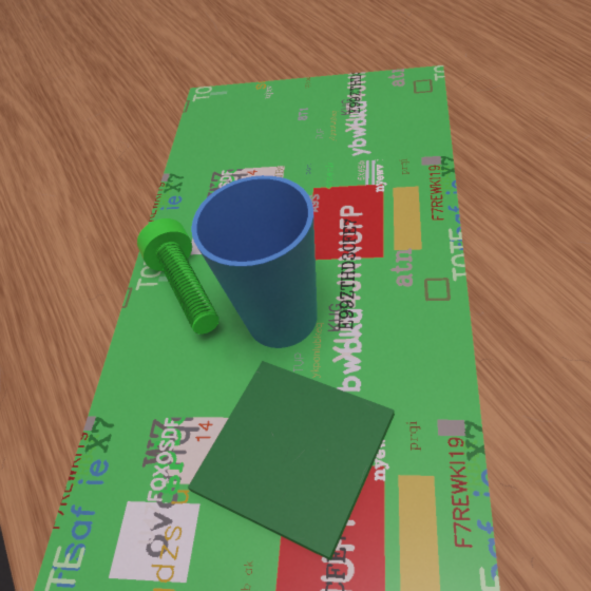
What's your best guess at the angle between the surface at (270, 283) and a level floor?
Around 84°.
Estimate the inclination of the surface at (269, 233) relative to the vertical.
Around 6°.
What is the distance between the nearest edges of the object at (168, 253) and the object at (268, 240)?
Around 0.014 metres.
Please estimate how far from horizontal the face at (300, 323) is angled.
Around 84°.
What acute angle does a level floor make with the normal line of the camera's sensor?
Around 52°.
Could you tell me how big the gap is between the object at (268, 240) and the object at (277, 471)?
Around 0.014 metres.
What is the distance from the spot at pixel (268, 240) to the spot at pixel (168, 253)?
Around 0.086 metres.
